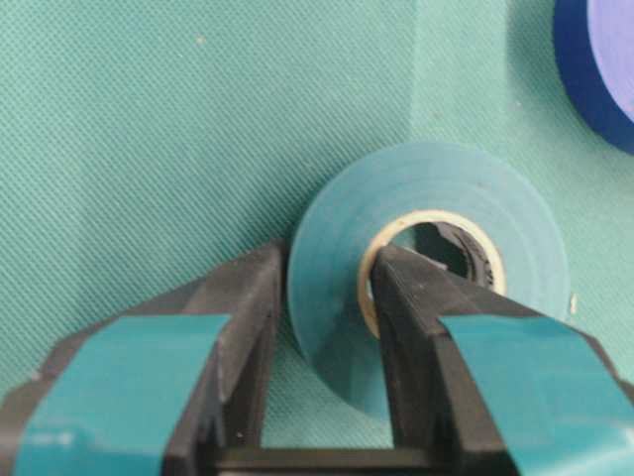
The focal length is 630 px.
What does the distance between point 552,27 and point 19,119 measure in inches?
5.62

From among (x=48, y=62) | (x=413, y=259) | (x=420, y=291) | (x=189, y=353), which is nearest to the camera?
(x=189, y=353)

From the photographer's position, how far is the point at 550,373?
77 millimetres

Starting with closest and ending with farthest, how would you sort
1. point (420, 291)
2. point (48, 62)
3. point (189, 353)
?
point (189, 353)
point (420, 291)
point (48, 62)

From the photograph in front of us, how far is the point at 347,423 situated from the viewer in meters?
0.168

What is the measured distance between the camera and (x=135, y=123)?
159 mm

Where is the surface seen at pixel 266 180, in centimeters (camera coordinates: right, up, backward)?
(-1.0, 1.4, -16.4)

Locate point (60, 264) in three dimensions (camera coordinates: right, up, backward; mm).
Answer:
(-62, -8, -158)

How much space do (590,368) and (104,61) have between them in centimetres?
13.2

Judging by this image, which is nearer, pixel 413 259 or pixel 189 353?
pixel 189 353

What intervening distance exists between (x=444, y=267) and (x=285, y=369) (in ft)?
0.162

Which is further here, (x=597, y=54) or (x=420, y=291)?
(x=597, y=54)

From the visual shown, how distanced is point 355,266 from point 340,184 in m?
0.018

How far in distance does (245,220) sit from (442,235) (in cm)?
5.2

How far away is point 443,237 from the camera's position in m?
0.166

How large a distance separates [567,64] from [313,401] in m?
0.113

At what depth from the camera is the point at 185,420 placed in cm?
6.9

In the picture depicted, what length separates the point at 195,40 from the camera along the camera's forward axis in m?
0.160

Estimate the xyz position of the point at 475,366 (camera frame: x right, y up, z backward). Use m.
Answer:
(0.021, -0.017, -0.080)

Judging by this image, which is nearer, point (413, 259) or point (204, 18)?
point (413, 259)

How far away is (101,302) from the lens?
0.523 ft

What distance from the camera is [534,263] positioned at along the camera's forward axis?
14.2 centimetres

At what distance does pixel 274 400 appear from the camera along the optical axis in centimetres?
16.5
